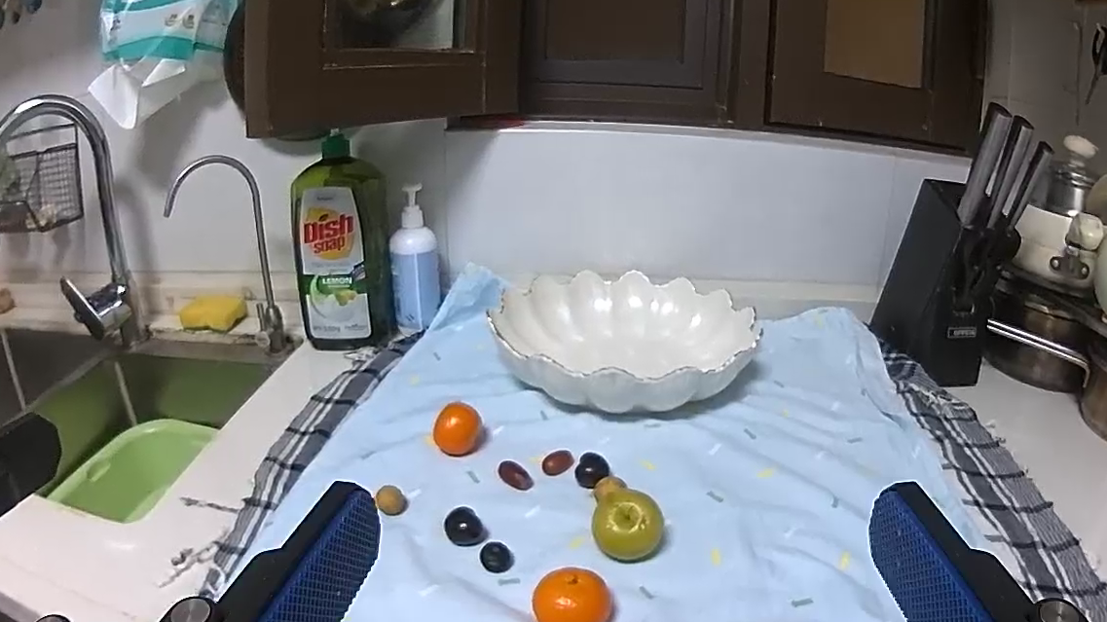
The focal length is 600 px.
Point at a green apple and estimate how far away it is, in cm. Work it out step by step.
Pixel: (629, 526)
Opposite edges: (593, 514), (661, 537)
Size in pixels = √((661 - 593)² + (537 - 514)²) = 72 px
Actual size ≈ 4.8 cm
Distance = focal length × actual size / size in pixels = 600 × 4.8 / 72 = 40.0 cm
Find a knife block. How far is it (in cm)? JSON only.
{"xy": [933, 314], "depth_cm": 63.0}
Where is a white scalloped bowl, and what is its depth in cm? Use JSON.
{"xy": [624, 345], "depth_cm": 70.9}
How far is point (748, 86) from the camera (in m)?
0.767
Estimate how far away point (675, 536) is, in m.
0.407
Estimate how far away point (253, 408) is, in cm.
52.5
